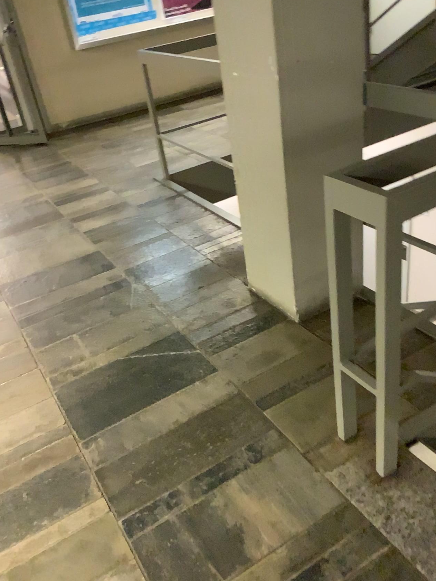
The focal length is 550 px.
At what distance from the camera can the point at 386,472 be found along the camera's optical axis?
1.63 meters

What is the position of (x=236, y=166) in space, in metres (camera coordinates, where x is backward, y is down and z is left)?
(-2.35, -0.53, -0.08)

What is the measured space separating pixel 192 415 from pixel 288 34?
4.37 ft

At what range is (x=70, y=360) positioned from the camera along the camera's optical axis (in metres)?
2.34

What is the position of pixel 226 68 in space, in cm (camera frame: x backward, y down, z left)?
(-206, -84, -3)

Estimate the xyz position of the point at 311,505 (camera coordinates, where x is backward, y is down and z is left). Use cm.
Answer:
(-159, 62, -27)

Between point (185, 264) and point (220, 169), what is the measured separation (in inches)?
63.2

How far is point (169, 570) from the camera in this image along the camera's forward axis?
1.47 m

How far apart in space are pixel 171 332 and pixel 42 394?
1.93 ft

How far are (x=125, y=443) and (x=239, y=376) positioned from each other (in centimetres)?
49

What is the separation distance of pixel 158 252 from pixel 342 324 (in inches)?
66.2

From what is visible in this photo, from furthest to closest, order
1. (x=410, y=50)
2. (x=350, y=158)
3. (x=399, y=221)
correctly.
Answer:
(x=410, y=50), (x=350, y=158), (x=399, y=221)

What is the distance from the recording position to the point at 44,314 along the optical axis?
8.81 feet

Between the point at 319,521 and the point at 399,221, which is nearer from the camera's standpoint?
the point at 399,221

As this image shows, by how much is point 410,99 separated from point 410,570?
143 centimetres

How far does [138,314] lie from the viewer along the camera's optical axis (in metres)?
2.58

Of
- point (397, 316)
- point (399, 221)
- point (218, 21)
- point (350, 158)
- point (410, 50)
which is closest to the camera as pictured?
point (399, 221)

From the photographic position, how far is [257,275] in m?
2.49

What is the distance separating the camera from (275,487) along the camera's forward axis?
1655 mm

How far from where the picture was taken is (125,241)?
128 inches

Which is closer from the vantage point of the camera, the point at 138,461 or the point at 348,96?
the point at 138,461

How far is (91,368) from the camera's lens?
89.7 inches

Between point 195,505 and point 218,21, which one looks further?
point 218,21
